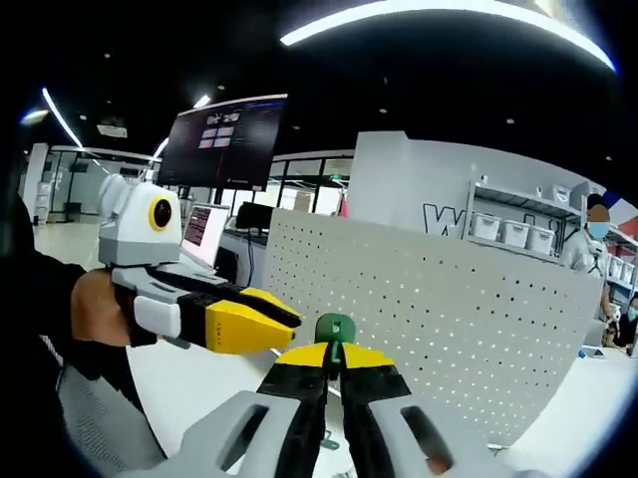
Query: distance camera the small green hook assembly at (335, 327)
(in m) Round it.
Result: 0.12 meters
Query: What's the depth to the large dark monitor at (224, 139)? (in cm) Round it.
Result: 61 centimeters
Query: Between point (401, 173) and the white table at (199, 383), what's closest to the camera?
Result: the white table at (199, 383)
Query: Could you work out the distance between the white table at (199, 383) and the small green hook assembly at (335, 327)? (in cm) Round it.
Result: 41 centimeters
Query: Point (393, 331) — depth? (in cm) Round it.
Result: 32 centimeters
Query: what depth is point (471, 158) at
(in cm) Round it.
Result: 218 centimeters
